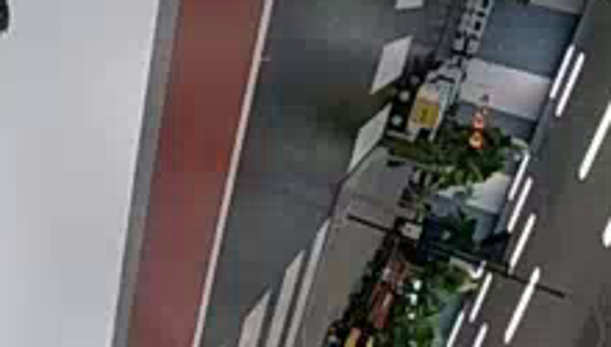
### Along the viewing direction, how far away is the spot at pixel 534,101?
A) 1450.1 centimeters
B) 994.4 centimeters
A)

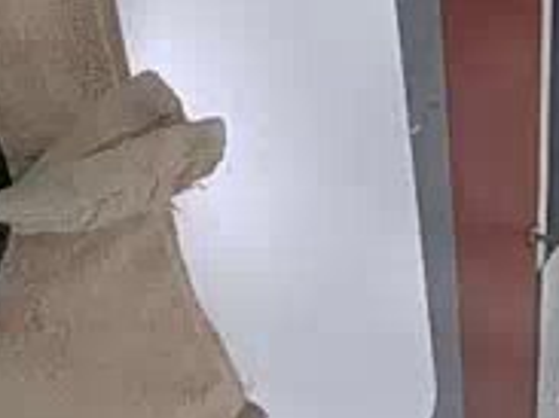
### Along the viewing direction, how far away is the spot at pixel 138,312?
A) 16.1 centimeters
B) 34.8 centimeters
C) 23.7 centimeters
B)

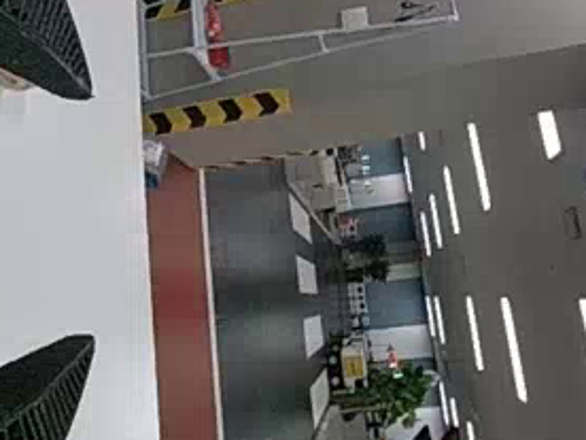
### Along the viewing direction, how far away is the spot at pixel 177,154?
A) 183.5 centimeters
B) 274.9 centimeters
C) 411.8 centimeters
B)

